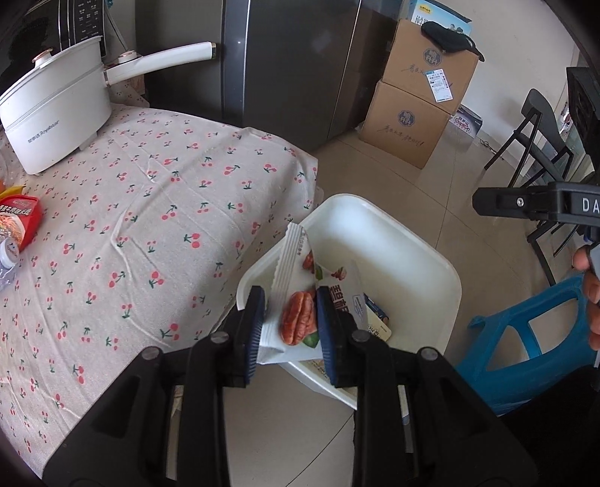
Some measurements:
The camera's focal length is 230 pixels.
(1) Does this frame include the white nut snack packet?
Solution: Yes
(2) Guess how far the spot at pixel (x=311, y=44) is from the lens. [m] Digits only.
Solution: 0.396
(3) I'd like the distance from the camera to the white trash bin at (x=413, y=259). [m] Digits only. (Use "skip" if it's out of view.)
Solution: 0.294
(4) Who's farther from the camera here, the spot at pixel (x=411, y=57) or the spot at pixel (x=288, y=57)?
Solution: spot at pixel (x=411, y=57)
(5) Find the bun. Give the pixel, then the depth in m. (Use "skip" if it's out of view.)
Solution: skip
